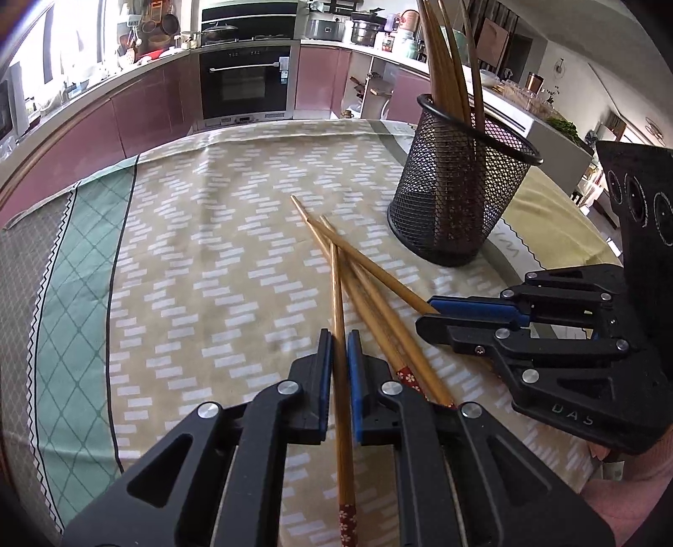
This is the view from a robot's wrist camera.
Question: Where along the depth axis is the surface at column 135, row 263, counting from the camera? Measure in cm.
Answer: That's 13.3 centimeters.

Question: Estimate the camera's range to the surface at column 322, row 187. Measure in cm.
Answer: About 20.4 centimeters from the camera.

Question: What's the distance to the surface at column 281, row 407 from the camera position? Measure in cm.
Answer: The depth is 6.9 centimeters.

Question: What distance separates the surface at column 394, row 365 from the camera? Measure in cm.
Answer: The surface at column 394, row 365 sits about 12.0 centimeters away.

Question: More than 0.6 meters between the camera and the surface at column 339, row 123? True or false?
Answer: False

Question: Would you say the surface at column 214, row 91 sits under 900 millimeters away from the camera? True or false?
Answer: False

